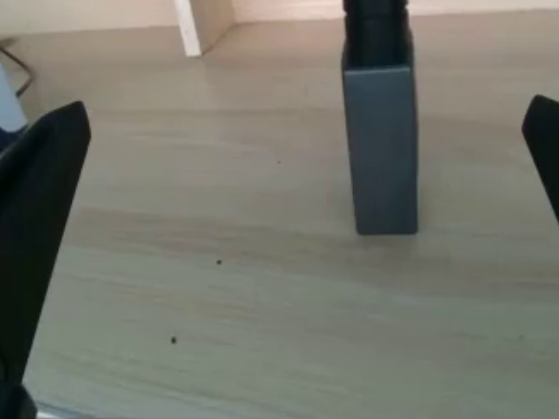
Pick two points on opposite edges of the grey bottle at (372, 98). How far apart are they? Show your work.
True size ≈ 3.2 cm
Endpoints: (344, 99), (415, 98)
Apparent size = √((415 − 344)² + (99 − 98)²) = 71 px
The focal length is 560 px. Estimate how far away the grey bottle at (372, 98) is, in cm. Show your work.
Depth = focal length × true size ÷ apparent size = 560 × 3.2 ÷ 71 = 25.2 cm
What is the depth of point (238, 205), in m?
0.355
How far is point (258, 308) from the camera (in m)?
0.280
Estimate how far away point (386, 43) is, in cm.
25.8
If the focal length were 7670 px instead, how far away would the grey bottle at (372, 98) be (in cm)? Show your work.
Depth = focal length × true size ÷ apparent size = 7670 × 3.2 ÷ 71 = 345.7 cm
